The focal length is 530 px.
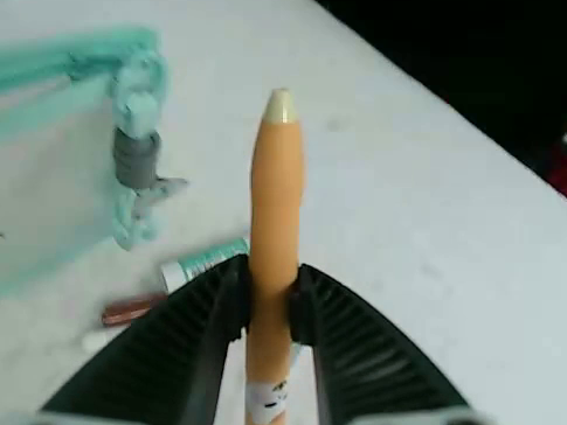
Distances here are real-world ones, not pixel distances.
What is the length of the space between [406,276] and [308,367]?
0.11 m

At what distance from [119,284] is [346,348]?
0.27 m

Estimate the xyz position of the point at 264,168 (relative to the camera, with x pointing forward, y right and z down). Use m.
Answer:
(0.119, -0.004, -0.010)

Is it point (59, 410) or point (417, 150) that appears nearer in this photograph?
point (59, 410)

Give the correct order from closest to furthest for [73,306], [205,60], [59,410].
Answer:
1. [59,410]
2. [73,306]
3. [205,60]

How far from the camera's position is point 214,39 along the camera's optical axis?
0.44m

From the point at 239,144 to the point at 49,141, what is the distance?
0.440 feet

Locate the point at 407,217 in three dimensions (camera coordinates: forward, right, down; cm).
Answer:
(42.3, 10.0, 0.4)

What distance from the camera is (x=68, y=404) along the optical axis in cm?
8.7

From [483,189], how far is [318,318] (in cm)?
38.1

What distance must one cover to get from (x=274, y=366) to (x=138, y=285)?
222 mm

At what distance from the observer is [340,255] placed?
39.5 cm

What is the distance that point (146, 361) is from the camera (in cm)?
9.7

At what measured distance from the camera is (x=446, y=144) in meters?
0.46

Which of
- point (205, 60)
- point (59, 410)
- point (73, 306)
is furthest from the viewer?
point (205, 60)

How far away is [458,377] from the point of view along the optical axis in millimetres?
382

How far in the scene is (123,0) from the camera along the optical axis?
1.409 feet

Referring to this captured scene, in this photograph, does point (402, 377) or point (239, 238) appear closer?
point (402, 377)

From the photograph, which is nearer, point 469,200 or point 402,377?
point 402,377

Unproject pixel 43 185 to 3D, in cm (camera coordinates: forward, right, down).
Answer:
(35.7, -16.1, -1.9)

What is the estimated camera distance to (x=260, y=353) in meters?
0.14

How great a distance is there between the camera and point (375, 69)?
474 millimetres

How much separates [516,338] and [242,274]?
34.2 centimetres
